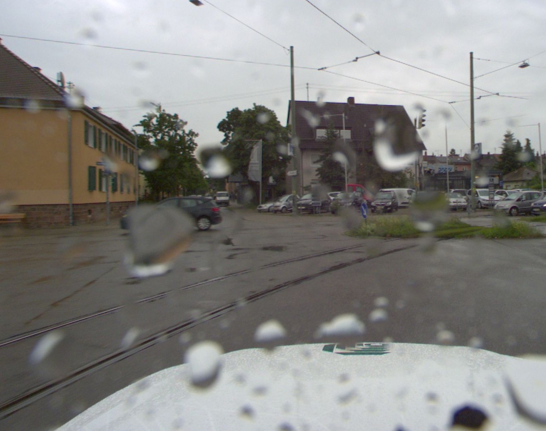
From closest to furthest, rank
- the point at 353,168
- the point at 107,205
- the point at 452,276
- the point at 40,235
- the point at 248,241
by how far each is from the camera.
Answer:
the point at 452,276 → the point at 248,241 → the point at 40,235 → the point at 107,205 → the point at 353,168

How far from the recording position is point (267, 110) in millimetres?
44844

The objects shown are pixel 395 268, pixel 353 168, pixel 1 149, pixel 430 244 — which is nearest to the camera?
pixel 395 268

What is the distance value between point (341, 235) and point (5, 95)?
69.5 feet

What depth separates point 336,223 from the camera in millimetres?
19878

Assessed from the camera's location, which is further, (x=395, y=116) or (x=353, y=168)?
(x=395, y=116)

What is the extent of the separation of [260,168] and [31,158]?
1967cm

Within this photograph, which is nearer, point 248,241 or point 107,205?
point 248,241

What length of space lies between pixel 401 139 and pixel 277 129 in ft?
62.5

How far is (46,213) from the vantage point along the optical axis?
2533 centimetres

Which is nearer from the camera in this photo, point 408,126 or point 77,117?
point 77,117

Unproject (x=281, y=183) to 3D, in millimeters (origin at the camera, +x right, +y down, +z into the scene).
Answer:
(1880, -5034, 64391)

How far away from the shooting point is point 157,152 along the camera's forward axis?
4948 centimetres

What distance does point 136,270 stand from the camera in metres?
9.06

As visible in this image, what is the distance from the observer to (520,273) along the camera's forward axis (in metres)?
6.65

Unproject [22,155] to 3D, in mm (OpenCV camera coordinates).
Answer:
(-13213, -3314, 24909)

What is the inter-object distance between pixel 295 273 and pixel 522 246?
643 centimetres

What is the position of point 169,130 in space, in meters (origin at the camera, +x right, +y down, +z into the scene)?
(-11.39, -9.79, 49.35)

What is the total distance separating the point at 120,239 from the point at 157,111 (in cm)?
3802

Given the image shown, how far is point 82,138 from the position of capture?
2592 centimetres

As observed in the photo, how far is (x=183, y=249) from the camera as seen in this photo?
39.7 ft

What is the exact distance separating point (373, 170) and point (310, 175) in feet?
24.4

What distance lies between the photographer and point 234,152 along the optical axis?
4549 cm
